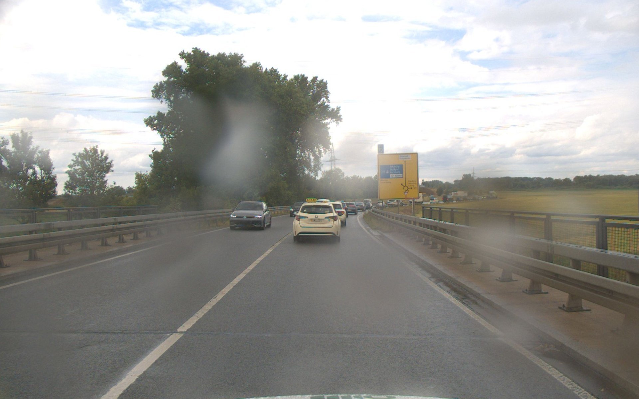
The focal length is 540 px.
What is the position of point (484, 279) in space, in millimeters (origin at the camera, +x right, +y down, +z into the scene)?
(3009, 1490, 10124)

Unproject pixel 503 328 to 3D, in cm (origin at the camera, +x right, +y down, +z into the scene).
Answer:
(224, 158, 673)

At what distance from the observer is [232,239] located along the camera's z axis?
20936 mm

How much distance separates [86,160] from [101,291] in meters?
56.2

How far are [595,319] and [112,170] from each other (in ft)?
203

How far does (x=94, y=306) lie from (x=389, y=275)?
605 cm

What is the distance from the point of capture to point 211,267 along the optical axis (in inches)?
484

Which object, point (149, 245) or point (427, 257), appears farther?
point (149, 245)

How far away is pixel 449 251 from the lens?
1534cm

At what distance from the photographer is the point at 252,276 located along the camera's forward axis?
1085 centimetres

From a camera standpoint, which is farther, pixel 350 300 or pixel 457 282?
pixel 457 282

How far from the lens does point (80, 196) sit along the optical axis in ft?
189

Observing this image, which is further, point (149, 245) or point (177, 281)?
point (149, 245)

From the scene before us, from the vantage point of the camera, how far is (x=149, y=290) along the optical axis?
29.8 feet

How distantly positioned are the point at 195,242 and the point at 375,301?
12433mm

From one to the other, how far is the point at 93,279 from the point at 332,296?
4.85 metres

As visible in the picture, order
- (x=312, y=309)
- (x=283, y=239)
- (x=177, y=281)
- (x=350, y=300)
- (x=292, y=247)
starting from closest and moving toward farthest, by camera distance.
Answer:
(x=312, y=309), (x=350, y=300), (x=177, y=281), (x=292, y=247), (x=283, y=239)

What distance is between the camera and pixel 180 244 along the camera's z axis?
18.6 meters

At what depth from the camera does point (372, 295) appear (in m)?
8.89

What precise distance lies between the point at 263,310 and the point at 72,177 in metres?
57.2

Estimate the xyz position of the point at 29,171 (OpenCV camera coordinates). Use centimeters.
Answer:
(-2651, -214, 4825)

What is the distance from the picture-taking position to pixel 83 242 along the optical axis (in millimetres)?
15128

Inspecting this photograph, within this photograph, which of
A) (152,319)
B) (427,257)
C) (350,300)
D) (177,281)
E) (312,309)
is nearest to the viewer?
(152,319)
